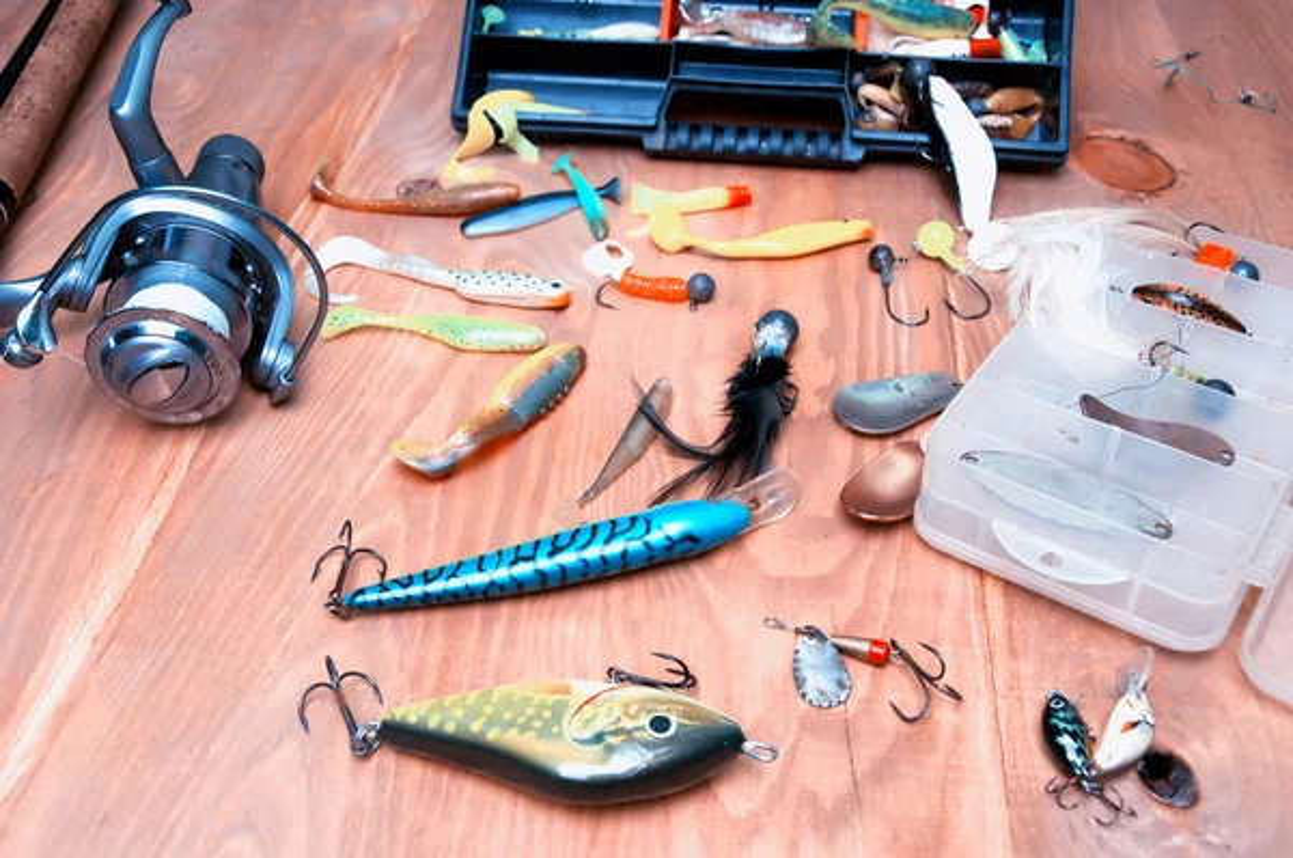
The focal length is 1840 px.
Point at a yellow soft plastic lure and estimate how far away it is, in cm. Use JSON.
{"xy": [761, 242], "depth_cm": 69.6}
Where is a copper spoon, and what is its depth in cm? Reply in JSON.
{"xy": [886, 486], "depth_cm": 59.7}
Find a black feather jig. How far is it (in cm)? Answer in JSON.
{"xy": [744, 414], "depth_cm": 62.5}
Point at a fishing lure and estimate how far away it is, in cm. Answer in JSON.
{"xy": [574, 552], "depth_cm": 57.0}
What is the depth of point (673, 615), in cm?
57.4
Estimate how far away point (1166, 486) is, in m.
0.57
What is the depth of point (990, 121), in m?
0.74
